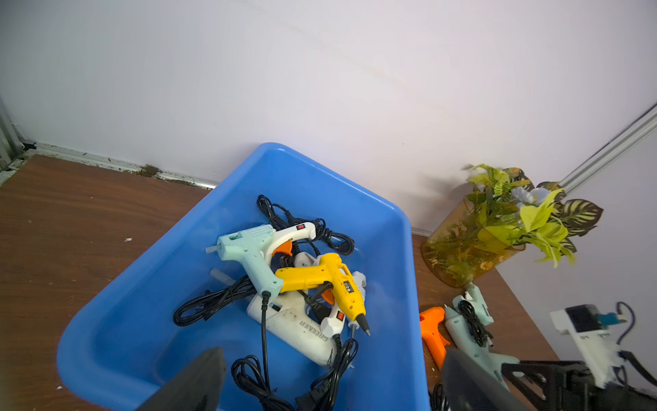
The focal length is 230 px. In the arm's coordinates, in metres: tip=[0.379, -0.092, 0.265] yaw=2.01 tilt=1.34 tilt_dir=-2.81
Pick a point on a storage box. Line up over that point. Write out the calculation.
Storage box: pixel (142, 285)
Where the gripper would land: below the picture
Offset right in the picture ≈ -0.120 m
Offset up in the picture ≈ 0.077 m
Picture right, in the arm's axes = (cos(yaw), sin(yaw)) = (cos(2.01), sin(2.01)) = (-0.425, 0.905)
Picture up, in the arm's axes = (-sin(yaw), cos(yaw)) = (-0.905, -0.425)
Move = offset right · picture right + offset up · picture up = -0.120 · (-0.425, 0.905) + 0.077 · (-0.905, -0.425) = (-0.019, -0.141) m
New position = tip + move = (0.379, -0.092) + (-0.019, -0.141) = (0.360, -0.233) m
Length of the move = √((-0.019)² + (-0.141)²) = 0.142 m
Lined up before moving (within 0.02 m)? 0.142 ≥ 0.02, so no
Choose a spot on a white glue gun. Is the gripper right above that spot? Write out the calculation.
White glue gun: pixel (285, 320)
Where the gripper would land: below the picture
Offset right in the picture ≈ 0.026 m
Offset up in the picture ≈ 0.112 m
Picture right, in the arm's axes = (cos(yaw), sin(yaw)) = (cos(2.01), sin(2.01)) = (-0.425, 0.905)
Picture up, in the arm's axes = (-sin(yaw), cos(yaw)) = (-0.905, -0.425)
Move = offset right · picture right + offset up · picture up = 0.026 · (-0.425, 0.905) + 0.112 · (-0.905, -0.425) = (-0.112, -0.024) m
New position = tip + move = (0.379, -0.092) + (-0.112, -0.024) = (0.267, -0.116) m
Length of the move = √((-0.112)² + (-0.024)²) = 0.115 m
Lined up (within 0.02 m)? 0.115 ≥ 0.02, so no
